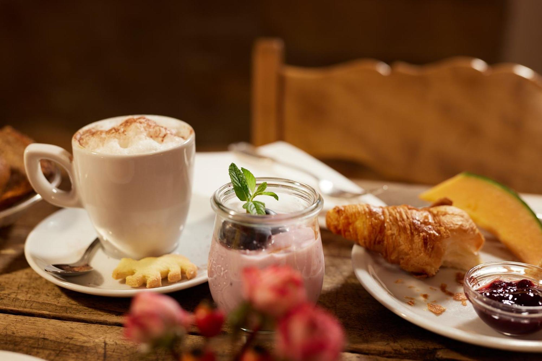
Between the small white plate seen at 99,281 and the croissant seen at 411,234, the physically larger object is the small white plate.
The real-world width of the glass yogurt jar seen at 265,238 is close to 86 millimetres.
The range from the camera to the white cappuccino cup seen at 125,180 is 562 millimetres.
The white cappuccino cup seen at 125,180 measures 126 millimetres across.
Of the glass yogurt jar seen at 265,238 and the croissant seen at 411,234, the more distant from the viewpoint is the croissant.
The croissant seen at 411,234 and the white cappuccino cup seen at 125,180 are 213 millimetres apart.
